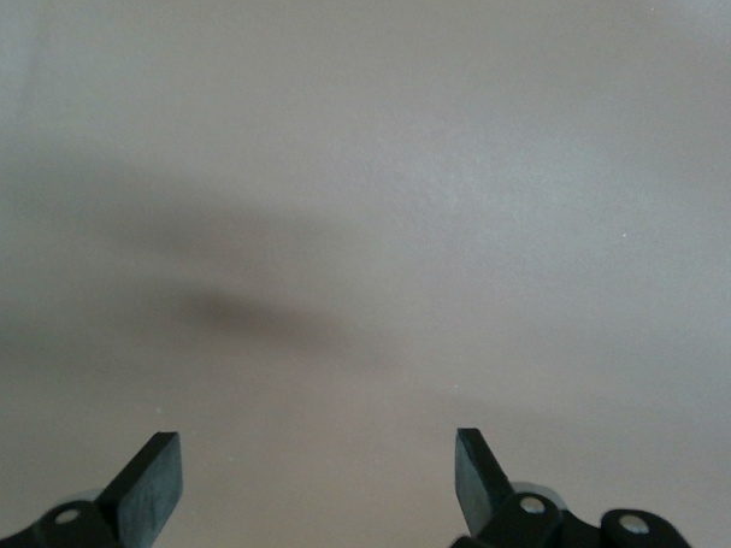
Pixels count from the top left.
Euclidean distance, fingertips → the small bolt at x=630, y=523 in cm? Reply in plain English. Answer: 9.7 cm from the fingertips.
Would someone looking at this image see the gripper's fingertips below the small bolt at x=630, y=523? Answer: No.
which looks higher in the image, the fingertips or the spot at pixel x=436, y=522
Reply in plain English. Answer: The fingertips are higher in the image.
